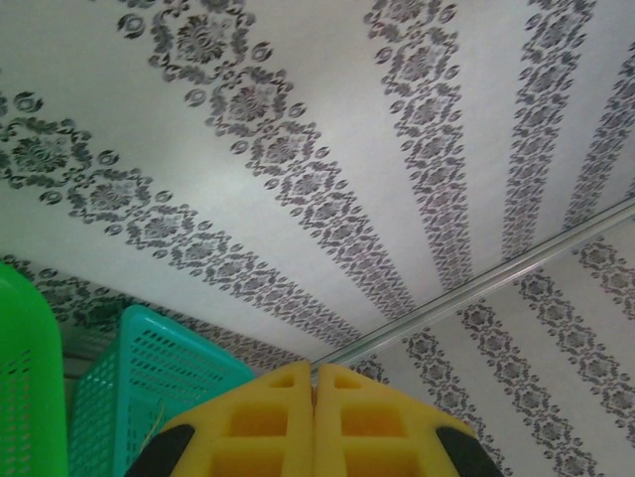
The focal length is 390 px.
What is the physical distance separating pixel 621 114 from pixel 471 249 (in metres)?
0.29

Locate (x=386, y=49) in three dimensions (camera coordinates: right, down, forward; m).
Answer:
(0.058, -0.148, 0.300)

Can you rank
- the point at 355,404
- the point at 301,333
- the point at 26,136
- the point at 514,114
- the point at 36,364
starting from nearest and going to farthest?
1. the point at 355,404
2. the point at 26,136
3. the point at 36,364
4. the point at 514,114
5. the point at 301,333

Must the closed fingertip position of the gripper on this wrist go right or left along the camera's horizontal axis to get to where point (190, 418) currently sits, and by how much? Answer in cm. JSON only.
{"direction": "left", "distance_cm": 2.2}

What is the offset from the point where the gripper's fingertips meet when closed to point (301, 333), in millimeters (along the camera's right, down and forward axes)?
(-19, 137, 637)

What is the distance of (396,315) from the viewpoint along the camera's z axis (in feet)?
2.79

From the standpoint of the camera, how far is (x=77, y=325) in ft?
1.41

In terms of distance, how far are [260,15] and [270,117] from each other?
80mm

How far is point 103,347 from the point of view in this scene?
0.48 m

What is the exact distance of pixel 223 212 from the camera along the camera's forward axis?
0.38 metres

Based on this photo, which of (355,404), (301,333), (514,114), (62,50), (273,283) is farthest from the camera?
(301,333)

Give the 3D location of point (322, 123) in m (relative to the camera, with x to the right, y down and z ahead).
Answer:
(0.010, -0.102, 0.337)

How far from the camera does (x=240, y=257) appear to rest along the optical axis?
0.45 metres

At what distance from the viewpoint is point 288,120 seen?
1.048 feet

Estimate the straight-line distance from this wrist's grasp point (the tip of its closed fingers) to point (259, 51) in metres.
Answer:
0.24

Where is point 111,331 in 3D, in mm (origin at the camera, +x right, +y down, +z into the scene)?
(-240, 108, 466)

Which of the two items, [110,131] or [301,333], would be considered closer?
[110,131]

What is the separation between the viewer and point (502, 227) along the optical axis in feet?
2.25

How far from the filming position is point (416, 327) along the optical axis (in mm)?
863

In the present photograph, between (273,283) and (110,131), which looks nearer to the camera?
(110,131)

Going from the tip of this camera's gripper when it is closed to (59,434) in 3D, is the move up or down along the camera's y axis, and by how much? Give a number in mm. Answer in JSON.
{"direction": "down", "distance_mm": 106}

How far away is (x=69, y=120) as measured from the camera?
0.25 meters

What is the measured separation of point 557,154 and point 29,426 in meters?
0.67

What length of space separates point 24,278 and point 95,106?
173 mm

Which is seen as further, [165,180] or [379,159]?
[379,159]

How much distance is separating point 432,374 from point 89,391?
0.66 m

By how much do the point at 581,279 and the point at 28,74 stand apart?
0.93 m
